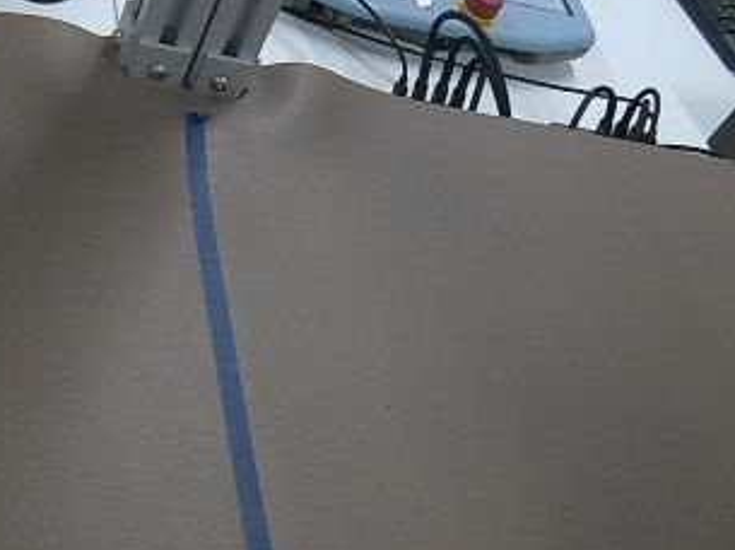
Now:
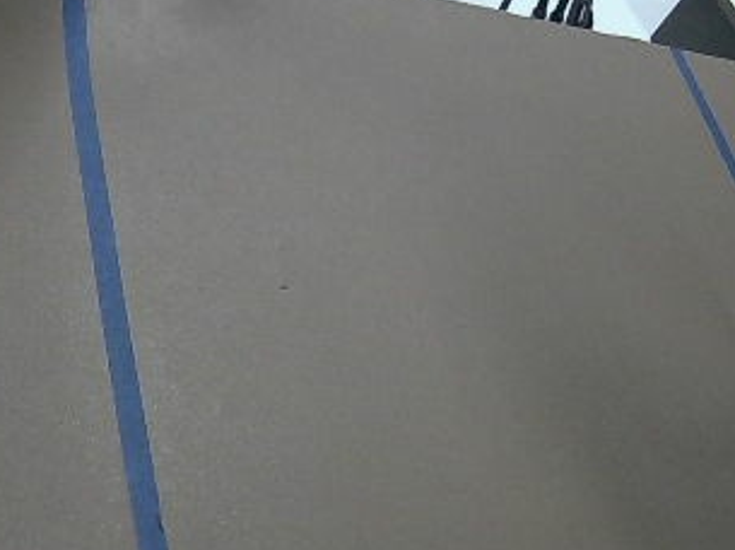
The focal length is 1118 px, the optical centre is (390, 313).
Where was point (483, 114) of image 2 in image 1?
[562, 234]
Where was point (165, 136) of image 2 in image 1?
[278, 264]
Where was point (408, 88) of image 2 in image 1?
[493, 210]
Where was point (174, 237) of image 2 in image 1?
[290, 362]
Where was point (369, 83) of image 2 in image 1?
[458, 207]
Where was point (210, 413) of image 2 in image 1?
[327, 532]
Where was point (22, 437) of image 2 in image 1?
out of view
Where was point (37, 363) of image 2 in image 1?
[174, 486]
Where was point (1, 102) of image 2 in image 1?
[134, 236]
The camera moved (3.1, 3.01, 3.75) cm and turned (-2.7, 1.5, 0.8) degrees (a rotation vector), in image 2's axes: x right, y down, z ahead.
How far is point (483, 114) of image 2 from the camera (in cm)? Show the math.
Same point in image 1: (562, 234)
Lens distortion: small
Without the rotation = (562, 234) rotated by (2.7, -1.5, -0.8) degrees = (531, 179)
Disparity in y = 179 - 114 = 65 px
Pixels from centre = 179 - 313 = -134 px
Depth = (focal length × move down - pixels from centre × move ahead) / disparity = (1118 × 3.01 - (-134) × 3.75) / 65 = (3365.18 - (-502.5)) / 65 = 3867.68 / 65 = 59.5 cm
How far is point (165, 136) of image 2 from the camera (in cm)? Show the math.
Same point in image 1: (278, 264)
Lens distortion: small
Without the rotation = (278, 264) rotated by (2.7, -1.5, -0.8) degrees = (247, 213)
Disparity in x = 247 - 165 = 82 px
Pixels from centre = 247 - 390 = -143 px
Depth = (focal length × move right - pixels from centre × move ahead) / disparity = (1118 × 3.1 - (-143) × 3.75) / 82 = (3465.8 - (-536.25)) / 82 = 4002.05 / 82 = 48.8 cm
